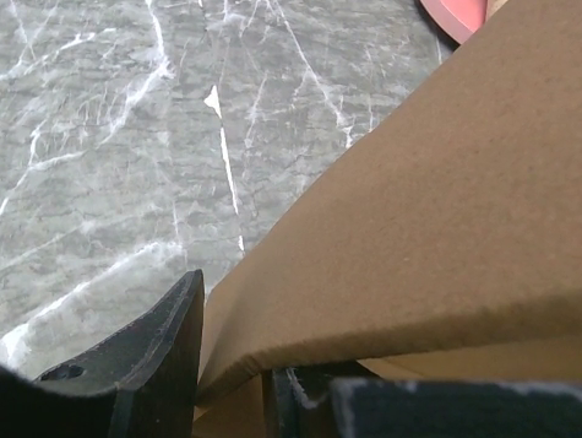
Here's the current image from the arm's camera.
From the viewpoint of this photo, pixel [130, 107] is 286 millimeters away.
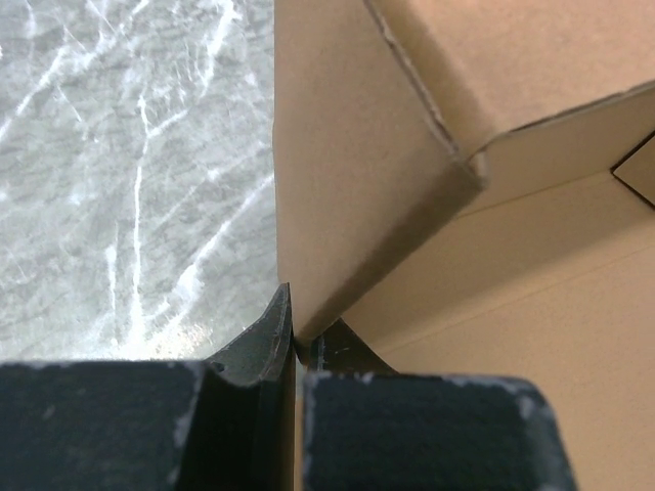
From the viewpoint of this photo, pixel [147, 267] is 216 millimeters away.
